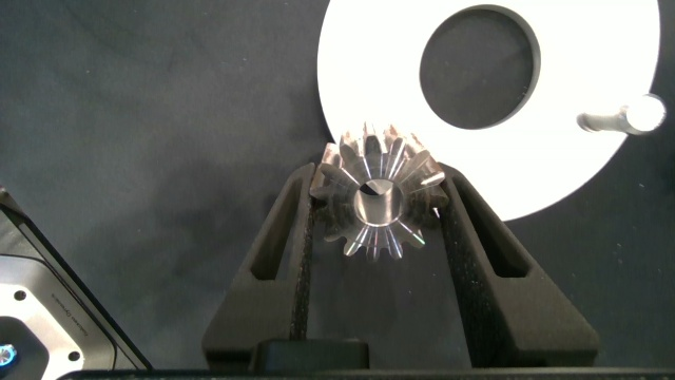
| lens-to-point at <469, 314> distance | 0.087 metres. |
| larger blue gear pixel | Larger blue gear not found. |
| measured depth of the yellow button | No yellow button in this image. |
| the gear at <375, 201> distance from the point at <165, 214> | 0.130 metres. |
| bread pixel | Not in view. |
